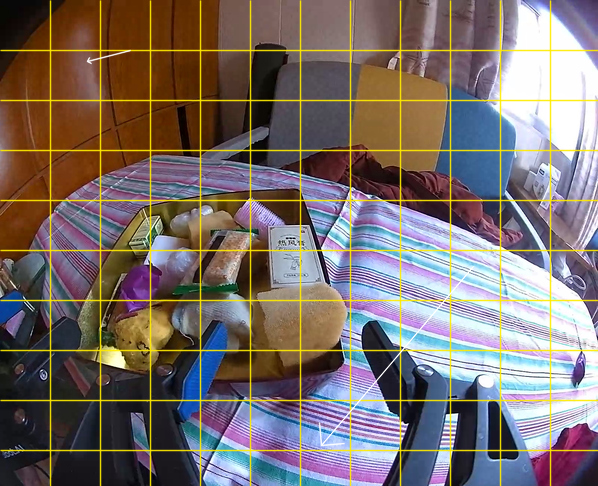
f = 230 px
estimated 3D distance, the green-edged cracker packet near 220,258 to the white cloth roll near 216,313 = 6.0cm
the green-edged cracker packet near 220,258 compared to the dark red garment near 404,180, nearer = the green-edged cracker packet
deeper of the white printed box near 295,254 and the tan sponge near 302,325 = the white printed box
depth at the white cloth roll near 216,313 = 18.7cm
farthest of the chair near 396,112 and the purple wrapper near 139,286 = the chair
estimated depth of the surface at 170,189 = 47.0cm
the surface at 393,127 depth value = 73.8cm
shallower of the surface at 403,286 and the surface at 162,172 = the surface at 403,286
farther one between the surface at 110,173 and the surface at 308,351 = the surface at 110,173
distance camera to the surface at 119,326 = 16.1cm
